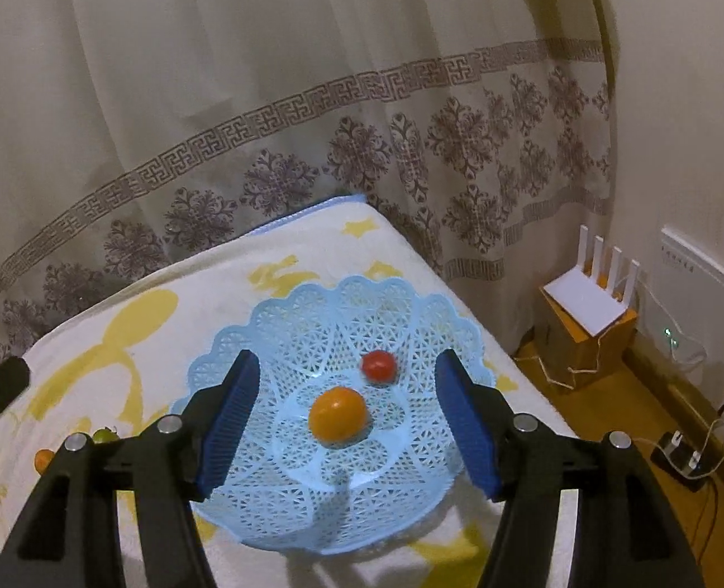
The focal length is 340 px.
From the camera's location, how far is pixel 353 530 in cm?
15.1

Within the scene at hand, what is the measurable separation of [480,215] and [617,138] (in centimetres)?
46.3

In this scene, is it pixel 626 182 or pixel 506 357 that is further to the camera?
pixel 626 182

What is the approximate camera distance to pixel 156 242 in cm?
55.2

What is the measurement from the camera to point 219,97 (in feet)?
1.467

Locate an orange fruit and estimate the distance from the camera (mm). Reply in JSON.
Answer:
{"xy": [338, 412], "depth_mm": 216}

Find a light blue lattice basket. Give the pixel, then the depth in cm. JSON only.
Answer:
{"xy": [404, 306], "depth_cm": 26.8}

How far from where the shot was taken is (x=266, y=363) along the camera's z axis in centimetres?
27.8

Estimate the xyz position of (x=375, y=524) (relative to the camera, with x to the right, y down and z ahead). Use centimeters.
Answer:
(0.9, 12.2, 15.2)

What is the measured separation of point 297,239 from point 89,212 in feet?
1.338

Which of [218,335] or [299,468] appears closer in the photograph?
[299,468]

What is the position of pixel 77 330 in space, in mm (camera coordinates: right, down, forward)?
(-496, 75, 448)

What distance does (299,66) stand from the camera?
45.6cm

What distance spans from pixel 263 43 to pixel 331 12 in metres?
0.125

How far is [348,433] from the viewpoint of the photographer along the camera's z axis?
21.8 centimetres

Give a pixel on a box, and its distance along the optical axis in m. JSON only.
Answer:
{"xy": [567, 350], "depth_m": 0.789}

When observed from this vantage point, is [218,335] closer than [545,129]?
Yes

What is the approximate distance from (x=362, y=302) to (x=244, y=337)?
0.103 metres

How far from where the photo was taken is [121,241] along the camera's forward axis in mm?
521

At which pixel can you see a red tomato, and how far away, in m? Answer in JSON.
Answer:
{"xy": [379, 365], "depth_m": 0.247}

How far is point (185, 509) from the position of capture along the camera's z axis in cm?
5.2
